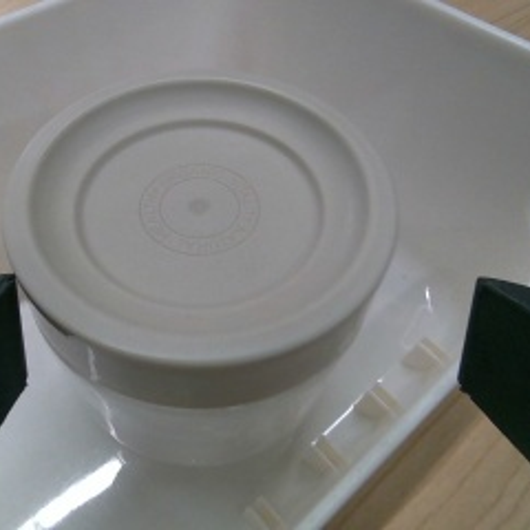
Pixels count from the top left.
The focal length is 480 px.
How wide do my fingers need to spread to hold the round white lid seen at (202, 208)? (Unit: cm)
7.3 centimetres
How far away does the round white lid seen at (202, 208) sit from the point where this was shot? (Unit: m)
0.102 metres
